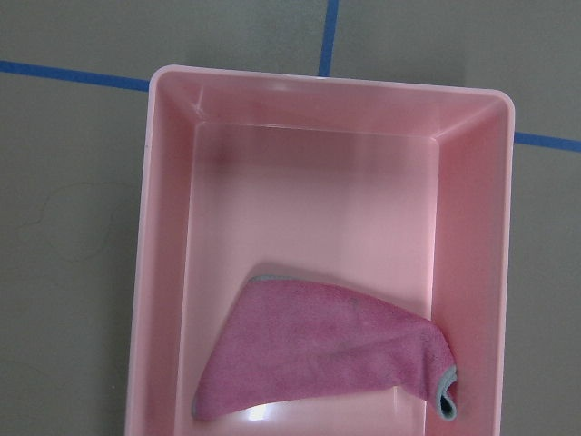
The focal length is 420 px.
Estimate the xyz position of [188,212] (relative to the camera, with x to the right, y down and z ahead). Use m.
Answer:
(-0.091, -0.004, 0.372)

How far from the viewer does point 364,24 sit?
38.5 centimetres

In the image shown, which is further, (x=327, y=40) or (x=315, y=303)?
(x=327, y=40)

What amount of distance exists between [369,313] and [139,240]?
19.7 cm

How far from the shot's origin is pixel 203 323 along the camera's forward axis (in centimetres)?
37.1

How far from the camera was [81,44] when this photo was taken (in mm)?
373

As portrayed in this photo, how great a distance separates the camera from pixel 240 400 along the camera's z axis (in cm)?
35.4

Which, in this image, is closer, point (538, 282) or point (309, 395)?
point (309, 395)

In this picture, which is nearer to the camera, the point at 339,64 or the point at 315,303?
the point at 315,303

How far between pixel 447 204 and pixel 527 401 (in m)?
0.199

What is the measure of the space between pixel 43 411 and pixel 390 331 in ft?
1.018

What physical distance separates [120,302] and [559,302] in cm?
40.0

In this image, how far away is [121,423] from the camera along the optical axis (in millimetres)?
368

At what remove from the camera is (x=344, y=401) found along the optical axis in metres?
0.374

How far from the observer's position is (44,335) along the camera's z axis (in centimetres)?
36.8

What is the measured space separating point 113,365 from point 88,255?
0.326 ft

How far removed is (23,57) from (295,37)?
243mm

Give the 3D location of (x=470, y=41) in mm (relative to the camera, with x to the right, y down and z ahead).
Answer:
(166, -163, 388)

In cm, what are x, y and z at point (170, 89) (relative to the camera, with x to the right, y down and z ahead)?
(-8.5, -8.9, 29.3)

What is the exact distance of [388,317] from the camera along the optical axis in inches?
14.05

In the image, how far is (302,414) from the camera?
37.2 centimetres
